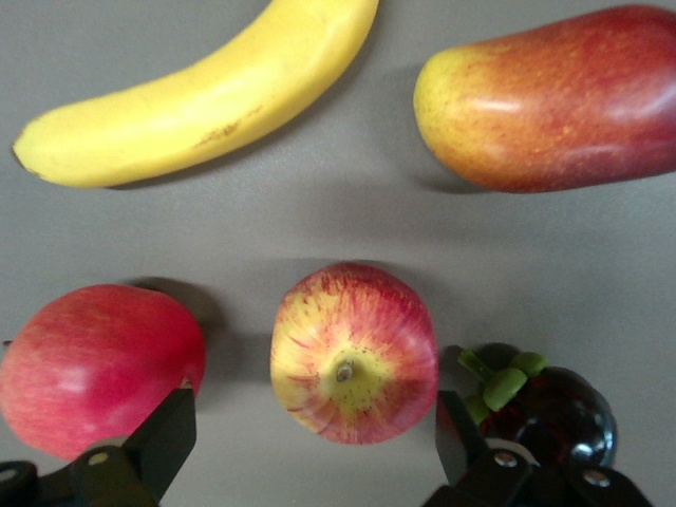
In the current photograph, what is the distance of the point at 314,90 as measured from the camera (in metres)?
0.17

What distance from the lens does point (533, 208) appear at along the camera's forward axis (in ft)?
0.66

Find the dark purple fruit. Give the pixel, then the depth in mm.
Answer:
[548, 413], 170 mm

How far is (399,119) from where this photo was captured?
19.5cm

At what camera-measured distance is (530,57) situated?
0.467ft

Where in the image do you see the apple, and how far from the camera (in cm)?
(353,353), 15.2 cm

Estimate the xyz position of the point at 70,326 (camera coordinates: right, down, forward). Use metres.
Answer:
(-0.104, 0.026, 0.156)

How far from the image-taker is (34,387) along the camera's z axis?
0.15m

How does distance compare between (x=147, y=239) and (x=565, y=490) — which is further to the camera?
(x=147, y=239)

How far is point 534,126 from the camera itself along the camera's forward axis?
143 mm

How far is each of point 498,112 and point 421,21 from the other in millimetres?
73

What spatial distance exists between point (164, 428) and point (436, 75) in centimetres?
15.4

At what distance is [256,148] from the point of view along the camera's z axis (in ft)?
0.66

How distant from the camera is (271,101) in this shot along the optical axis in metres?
0.16

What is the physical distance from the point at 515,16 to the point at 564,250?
0.11 m

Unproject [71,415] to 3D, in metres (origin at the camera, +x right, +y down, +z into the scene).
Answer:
(-0.098, 0.058, 0.148)

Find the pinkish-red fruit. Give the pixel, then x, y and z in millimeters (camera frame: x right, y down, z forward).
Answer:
(98, 364), at (-89, 39, 149)

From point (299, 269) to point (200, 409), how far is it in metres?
0.10

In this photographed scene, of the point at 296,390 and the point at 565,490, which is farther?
the point at 296,390

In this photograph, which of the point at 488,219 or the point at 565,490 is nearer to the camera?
the point at 565,490
